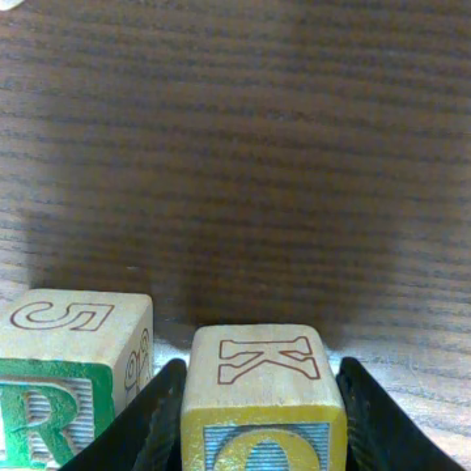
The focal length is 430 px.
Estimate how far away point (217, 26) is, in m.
0.09
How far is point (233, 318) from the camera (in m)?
0.10
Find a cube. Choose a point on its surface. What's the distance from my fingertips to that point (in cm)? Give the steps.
Where the fingertips would meet: pixel (250, 386), depth ≈ 9.5 cm
Cube: pixel (264, 419), depth ≈ 7.2 cm
Forward = object depth - fingertip depth = 7.2 - 9.5 = -2.3 cm
Right of the fingertips ≈ 0.3 cm
Down from the fingertips ≈ -0.2 cm
Distance = sqrt(forward^2 + right^2 + down^2) = sqrt((-2.3)^2 + 0.3^2 + (-0.2)^2) = 2.3 cm
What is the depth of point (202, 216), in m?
0.10
